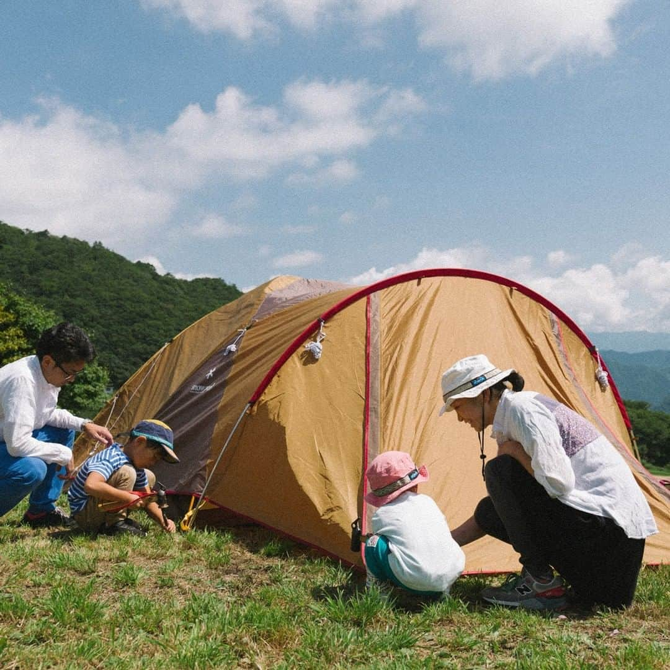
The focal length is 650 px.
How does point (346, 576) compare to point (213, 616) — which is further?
point (346, 576)

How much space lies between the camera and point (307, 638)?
2922 mm

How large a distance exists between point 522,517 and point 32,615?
247cm

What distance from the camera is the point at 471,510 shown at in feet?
14.5

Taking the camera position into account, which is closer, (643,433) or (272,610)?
(272,610)

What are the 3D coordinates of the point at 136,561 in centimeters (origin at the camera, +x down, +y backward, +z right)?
(144, -413, -126)

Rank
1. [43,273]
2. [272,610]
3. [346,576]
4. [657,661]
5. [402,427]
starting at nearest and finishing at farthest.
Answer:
[657,661], [272,610], [346,576], [402,427], [43,273]

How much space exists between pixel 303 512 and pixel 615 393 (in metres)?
3.11

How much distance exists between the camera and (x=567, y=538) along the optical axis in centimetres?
334

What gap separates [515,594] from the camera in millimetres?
3436

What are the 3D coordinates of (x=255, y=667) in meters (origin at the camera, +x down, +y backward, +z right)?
(1.39, -2.72, -0.33)

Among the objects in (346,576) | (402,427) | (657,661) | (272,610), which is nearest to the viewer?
(657,661)

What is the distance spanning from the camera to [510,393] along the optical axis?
3.48 meters

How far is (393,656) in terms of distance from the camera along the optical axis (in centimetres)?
283

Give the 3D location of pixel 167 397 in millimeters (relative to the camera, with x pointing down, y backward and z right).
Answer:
(601, -6258, -1611)

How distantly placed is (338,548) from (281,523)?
23.6 inches

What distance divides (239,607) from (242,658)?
0.54m

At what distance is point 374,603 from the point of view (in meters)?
3.26

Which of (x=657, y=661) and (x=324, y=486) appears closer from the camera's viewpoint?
(x=657, y=661)

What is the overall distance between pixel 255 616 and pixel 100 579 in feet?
3.71

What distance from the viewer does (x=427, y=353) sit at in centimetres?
504

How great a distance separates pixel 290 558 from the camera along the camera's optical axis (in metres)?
4.34

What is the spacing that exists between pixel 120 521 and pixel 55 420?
3.16 feet
